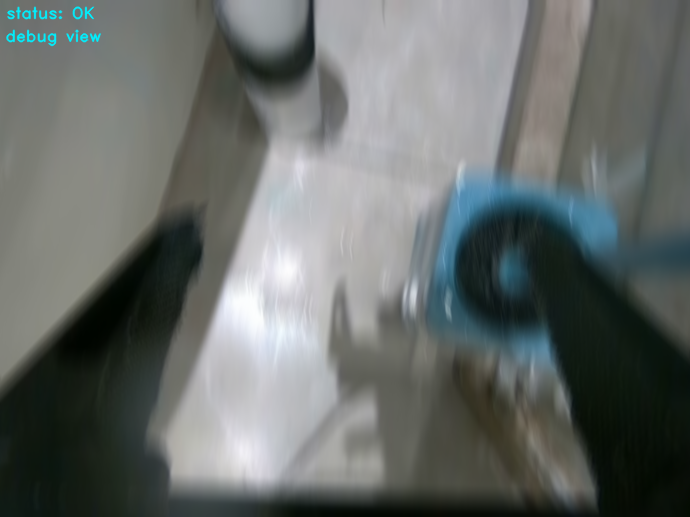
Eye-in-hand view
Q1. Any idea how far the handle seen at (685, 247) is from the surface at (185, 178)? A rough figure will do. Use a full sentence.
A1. The distance separating the handle seen at (685, 247) and the surface at (185, 178) is roughly 0.40 m.

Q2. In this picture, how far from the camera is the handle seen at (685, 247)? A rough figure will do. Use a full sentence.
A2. The camera depth at the handle seen at (685, 247) is 0.14 m.

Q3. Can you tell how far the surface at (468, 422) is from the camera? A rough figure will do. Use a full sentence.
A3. Relative to the camera, the surface at (468, 422) sits at a depth of 0.41 m.

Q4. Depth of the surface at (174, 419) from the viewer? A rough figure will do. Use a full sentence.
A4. The camera is separated from the surface at (174, 419) by 0.41 m.

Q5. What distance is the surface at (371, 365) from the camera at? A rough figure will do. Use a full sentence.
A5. Judging by eye, the surface at (371, 365) is 0.42 m from the camera.

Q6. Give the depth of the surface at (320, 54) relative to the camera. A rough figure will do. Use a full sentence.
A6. Judging by eye, the surface at (320, 54) is 0.44 m from the camera.

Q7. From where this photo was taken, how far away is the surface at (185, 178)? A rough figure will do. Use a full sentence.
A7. The surface at (185, 178) lies at roughly 0.43 m from the camera.

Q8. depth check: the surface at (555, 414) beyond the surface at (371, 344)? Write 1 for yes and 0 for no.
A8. 0

